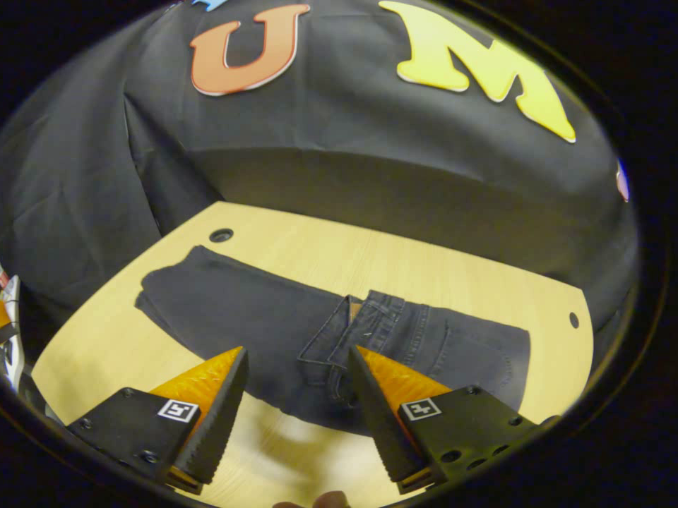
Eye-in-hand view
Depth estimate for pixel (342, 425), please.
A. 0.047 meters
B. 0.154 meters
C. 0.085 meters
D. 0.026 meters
B
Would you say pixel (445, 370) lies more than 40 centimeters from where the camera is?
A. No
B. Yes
A
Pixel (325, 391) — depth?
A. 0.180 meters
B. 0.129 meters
A
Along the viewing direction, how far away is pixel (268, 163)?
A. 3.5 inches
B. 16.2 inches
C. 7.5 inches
B
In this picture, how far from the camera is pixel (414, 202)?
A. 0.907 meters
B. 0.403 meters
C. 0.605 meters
B
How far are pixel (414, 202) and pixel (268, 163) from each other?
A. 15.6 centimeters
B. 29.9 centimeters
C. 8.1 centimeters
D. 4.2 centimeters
B
